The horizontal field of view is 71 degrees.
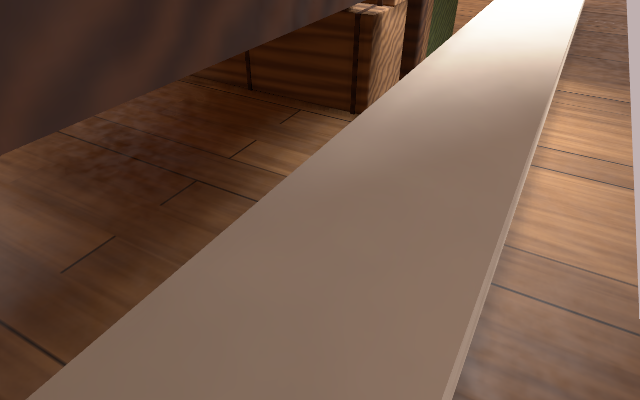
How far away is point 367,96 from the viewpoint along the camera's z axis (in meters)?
1.450

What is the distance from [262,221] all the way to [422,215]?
4.08 inches

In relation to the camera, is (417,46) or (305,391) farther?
(417,46)

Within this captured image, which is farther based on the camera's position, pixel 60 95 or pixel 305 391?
pixel 305 391

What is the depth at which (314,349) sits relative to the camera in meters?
0.205

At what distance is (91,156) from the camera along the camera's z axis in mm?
1253

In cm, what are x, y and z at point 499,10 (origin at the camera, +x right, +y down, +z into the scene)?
(31.6, -33.4, 78.6)

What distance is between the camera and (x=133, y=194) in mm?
1101

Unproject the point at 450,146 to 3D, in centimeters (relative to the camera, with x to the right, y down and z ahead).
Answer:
(10.8, -4.4, 36.9)

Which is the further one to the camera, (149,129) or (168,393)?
(149,129)

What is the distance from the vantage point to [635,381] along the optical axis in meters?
0.693

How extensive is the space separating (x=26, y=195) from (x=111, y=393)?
110.9 cm

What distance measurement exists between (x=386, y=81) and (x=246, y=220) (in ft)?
4.512

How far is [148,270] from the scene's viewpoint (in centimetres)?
88.4

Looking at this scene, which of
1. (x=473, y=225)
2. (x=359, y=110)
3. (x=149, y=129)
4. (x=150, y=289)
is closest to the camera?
(x=473, y=225)

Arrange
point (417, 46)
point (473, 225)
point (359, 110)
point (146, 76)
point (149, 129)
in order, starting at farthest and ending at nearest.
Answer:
point (359, 110)
point (149, 129)
point (417, 46)
point (473, 225)
point (146, 76)

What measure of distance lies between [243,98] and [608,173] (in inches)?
45.91

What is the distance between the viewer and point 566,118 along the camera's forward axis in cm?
149.1

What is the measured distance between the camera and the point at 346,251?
0.857 ft

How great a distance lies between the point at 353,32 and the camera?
4.465 feet

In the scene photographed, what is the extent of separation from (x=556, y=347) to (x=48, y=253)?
3.219ft

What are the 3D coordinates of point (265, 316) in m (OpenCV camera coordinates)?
(-0.027, 0.058, 0.221)

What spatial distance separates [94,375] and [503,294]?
790 mm
